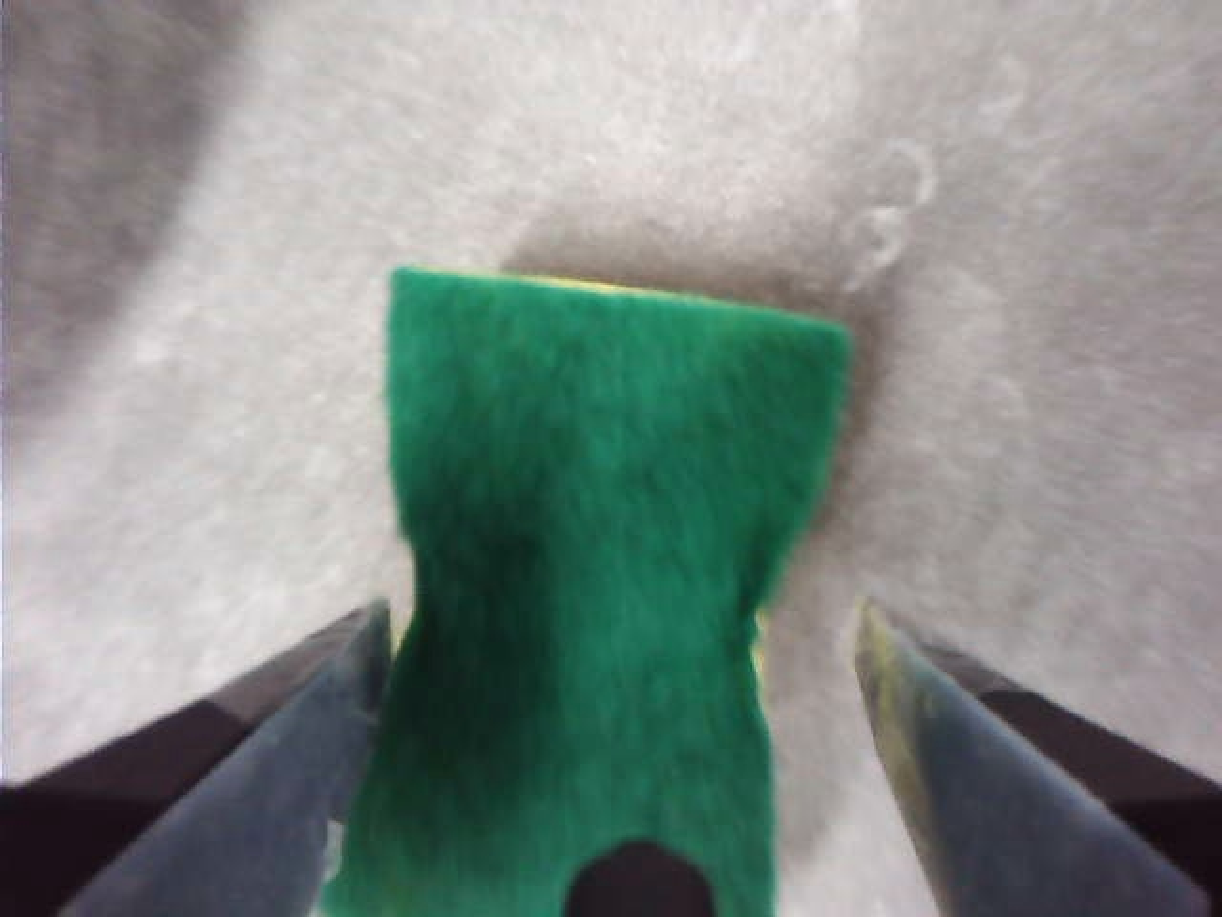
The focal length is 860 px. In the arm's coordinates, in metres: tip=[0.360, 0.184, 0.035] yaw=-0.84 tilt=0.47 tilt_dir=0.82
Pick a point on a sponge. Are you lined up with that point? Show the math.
Sponge: at (602, 554)
Going straight down, the gripper lands at: (625, 622)
Offset right in the image ~ -0.003 m
Offset up in the image ~ 0.010 m
Image right, in the arm's axes = (cos(yaw), sin(yaw)) = (cos(-0.84), sin(-0.84)) = (0.667, -0.745)
Image up, in the arm's axes = (-sin(yaw), cos(yaw)) = (0.745, 0.667)
Move = offset right * image right + offset up * image up = -0.003 * (0.667, -0.745) + 0.010 * (0.745, 0.667) = (0.005, 0.009) m
New position = tip + move = (0.360, 0.184) + (0.005, 0.009) = (0.365, 0.193) m
Distance to move = sqrt(0.005**2 + 0.009**2) = 0.010 m
Lined up (within 0.02 m)? 0.010 < 0.02, so yes
